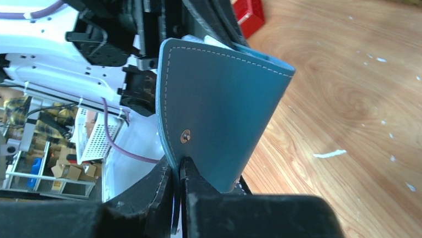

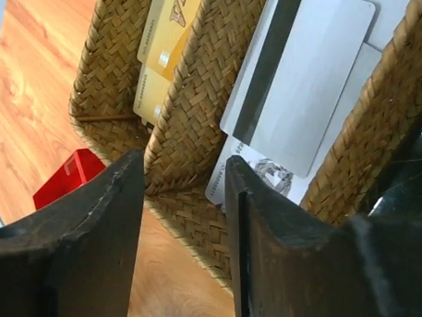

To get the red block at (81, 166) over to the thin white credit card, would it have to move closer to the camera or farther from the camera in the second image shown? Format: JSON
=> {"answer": "closer"}
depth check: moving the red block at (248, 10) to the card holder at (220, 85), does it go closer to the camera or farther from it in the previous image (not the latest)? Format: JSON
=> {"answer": "closer"}
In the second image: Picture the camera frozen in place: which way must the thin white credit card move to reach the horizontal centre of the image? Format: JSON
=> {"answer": "left"}
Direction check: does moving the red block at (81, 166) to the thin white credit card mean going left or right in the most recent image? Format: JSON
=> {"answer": "right"}
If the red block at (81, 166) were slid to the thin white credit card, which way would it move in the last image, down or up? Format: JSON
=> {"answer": "up"}
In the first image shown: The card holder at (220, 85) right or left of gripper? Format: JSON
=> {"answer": "right"}
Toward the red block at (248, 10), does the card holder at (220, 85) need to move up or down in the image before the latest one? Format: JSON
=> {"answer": "up"}
